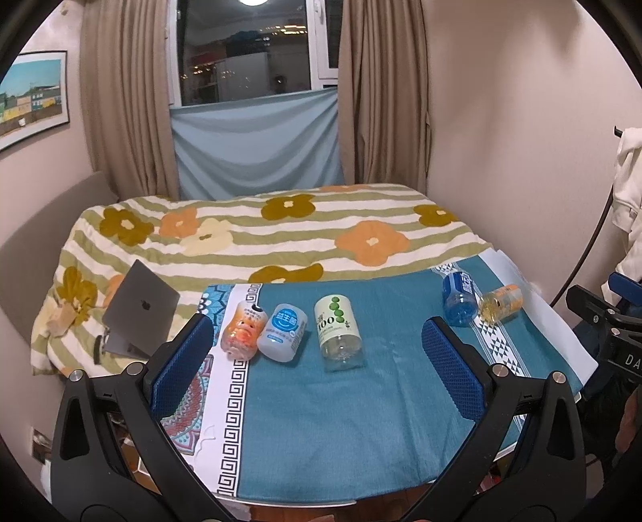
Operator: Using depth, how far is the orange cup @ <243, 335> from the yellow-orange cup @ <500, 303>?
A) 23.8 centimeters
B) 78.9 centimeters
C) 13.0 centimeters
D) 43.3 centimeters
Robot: D)
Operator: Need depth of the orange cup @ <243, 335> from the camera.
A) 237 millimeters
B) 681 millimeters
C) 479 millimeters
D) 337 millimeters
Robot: D)
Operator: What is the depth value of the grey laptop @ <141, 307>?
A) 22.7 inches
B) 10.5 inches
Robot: A)
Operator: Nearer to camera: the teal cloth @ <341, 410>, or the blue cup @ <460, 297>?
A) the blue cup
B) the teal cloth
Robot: B)
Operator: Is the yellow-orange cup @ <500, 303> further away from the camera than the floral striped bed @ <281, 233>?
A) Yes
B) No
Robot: B)
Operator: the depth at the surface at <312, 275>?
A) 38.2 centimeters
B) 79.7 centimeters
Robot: B)
